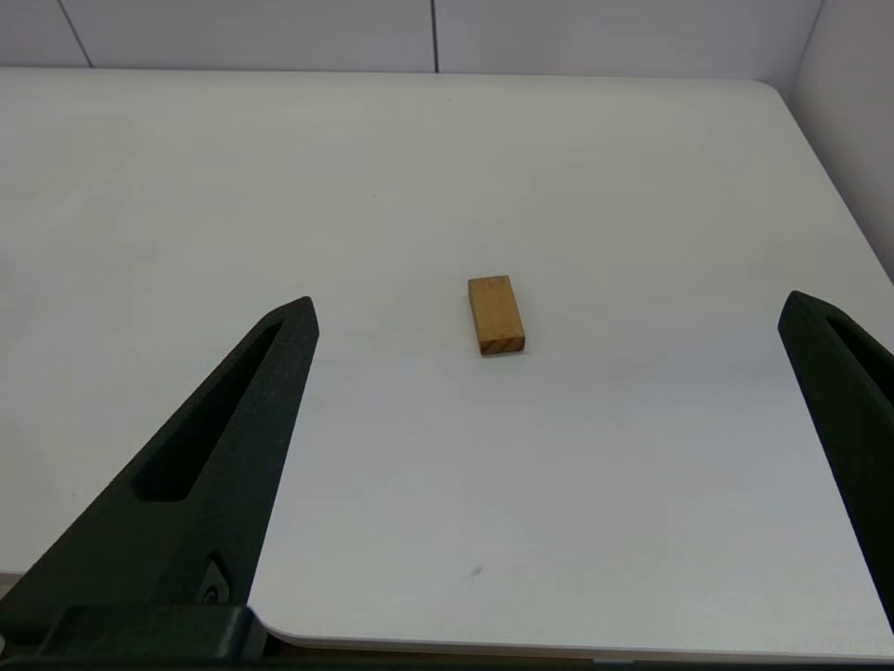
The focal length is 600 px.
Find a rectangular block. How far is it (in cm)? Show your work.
Pixel: (492, 294)
Opposite edges: (473, 319), (517, 310)
Size in pixels = √((517 − 473)² + (319 − 310)²) = 45 px
Physical size ≈ 3.0 cm
Depth = focal length × physical size / size in pixels = 600 × 3.0 / 45 = 40.0 cm
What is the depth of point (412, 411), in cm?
36.4
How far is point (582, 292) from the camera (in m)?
0.44
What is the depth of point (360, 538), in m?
0.31
